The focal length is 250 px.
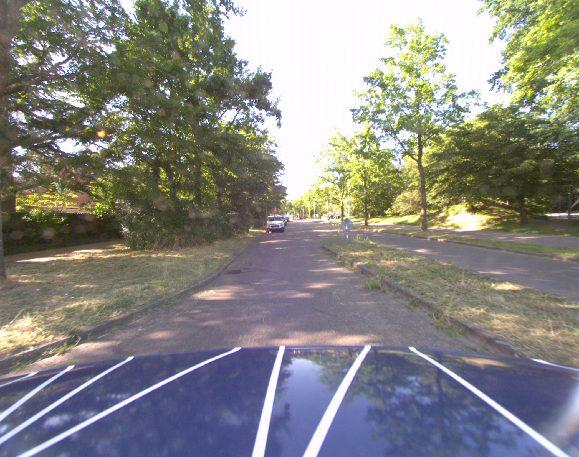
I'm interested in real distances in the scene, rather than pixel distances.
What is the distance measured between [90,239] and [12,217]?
4.57 m

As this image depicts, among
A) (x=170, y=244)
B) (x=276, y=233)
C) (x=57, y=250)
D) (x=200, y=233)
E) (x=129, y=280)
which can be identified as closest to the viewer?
(x=129, y=280)

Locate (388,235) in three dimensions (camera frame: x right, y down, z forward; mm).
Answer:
(7635, 535, 19841)

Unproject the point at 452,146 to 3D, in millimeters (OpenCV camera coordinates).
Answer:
(11701, -5958, 18391)

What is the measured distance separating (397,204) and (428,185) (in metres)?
14.8

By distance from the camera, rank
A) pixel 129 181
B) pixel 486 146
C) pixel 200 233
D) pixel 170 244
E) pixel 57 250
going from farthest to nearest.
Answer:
1. pixel 486 146
2. pixel 57 250
3. pixel 200 233
4. pixel 170 244
5. pixel 129 181

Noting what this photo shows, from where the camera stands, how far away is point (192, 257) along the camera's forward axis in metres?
10.1

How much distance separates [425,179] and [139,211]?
57.2 feet

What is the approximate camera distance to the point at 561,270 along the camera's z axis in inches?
289

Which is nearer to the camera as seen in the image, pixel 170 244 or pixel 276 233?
pixel 170 244

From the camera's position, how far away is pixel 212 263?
9.05 meters

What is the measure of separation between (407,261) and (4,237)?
61.7 ft

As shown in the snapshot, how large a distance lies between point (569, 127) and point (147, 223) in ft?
68.7

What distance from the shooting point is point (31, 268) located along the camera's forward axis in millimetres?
8415

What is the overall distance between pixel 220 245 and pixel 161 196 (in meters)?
4.64

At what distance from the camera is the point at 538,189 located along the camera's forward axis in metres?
15.1

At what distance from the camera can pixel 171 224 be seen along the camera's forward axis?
10871 millimetres

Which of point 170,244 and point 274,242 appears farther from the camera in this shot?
point 274,242

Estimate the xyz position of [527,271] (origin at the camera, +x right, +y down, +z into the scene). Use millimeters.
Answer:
(6591, 1177, 7271)

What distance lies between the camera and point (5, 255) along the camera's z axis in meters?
11.1

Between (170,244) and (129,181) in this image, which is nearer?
(129,181)

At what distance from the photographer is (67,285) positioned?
233 inches

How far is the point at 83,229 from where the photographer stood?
18238 millimetres
